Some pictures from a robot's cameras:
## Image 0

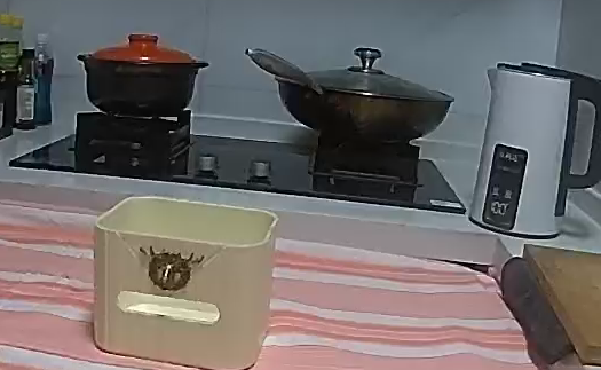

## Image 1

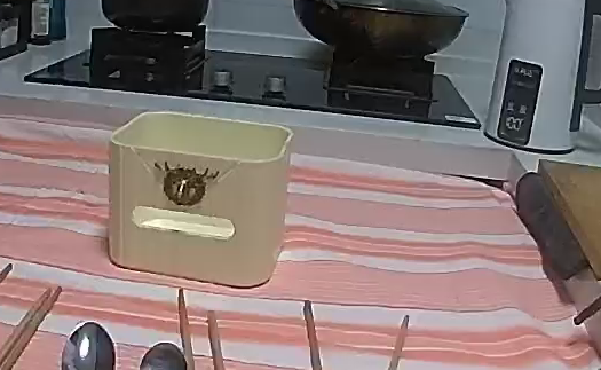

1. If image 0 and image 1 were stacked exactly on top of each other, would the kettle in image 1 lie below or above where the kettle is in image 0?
above
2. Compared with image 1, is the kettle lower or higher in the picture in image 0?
lower
